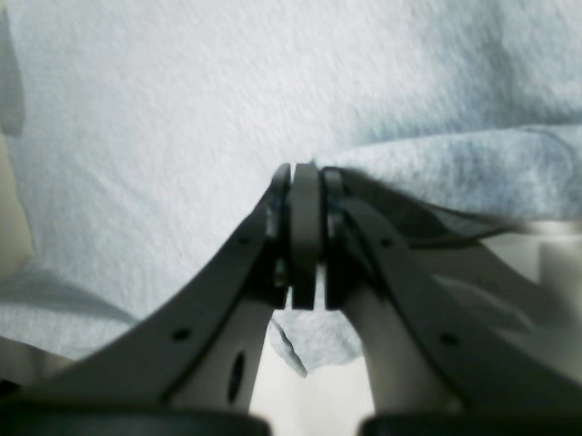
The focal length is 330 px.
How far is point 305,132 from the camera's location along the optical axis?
8.40 inches

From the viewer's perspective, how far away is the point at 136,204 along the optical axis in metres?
0.334

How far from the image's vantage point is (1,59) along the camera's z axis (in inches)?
18.28

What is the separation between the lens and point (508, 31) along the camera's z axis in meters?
0.142

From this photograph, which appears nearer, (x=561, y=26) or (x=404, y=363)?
(x=404, y=363)

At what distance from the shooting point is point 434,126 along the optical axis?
168mm

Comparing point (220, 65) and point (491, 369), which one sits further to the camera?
point (220, 65)

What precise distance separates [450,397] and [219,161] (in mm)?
237

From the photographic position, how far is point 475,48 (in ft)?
0.494

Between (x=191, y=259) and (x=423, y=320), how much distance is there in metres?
0.264

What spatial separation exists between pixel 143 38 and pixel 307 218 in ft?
0.919

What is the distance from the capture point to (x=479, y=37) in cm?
14.9

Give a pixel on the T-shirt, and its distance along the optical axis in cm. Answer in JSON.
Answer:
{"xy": [167, 120], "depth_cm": 28.9}

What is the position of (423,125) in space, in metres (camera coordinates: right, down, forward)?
(0.070, -0.049, 0.170)

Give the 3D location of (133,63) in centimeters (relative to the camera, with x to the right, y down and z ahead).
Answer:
(-13.9, -13.7, 30.3)

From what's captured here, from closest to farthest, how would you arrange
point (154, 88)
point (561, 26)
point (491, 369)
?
point (491, 369) → point (561, 26) → point (154, 88)

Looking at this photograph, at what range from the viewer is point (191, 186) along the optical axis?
0.283 meters

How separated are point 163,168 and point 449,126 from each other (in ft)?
0.776
